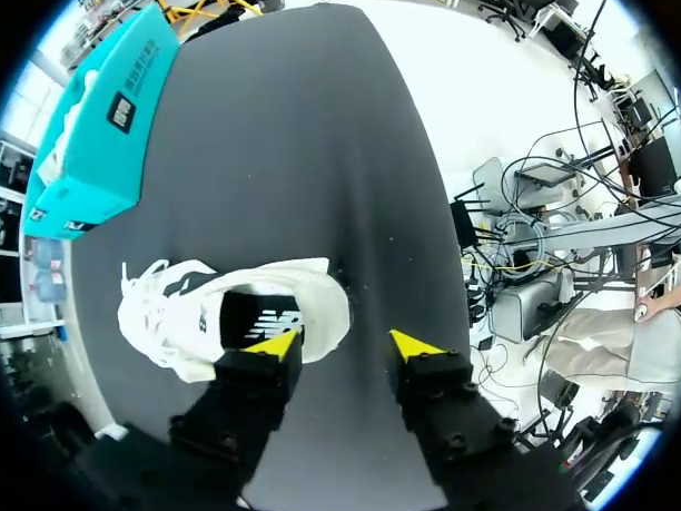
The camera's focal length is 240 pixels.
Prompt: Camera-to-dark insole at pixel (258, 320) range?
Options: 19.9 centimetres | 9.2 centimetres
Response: 19.9 centimetres

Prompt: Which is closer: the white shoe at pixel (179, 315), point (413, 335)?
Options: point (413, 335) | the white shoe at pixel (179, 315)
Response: the white shoe at pixel (179, 315)

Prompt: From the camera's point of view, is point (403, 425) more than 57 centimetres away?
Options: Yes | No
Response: No

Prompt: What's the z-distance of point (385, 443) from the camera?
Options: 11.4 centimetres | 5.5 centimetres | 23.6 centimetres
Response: 23.6 centimetres

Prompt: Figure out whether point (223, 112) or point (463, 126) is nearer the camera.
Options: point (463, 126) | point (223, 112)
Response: point (223, 112)

